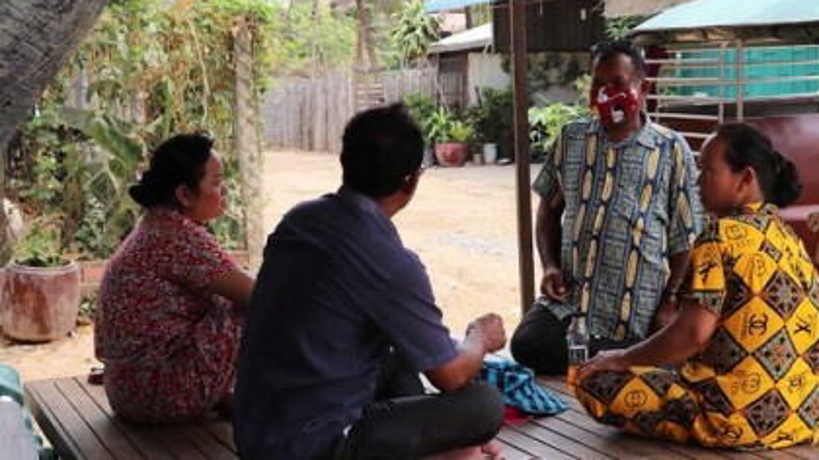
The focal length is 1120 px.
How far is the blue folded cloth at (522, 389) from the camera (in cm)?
378.5
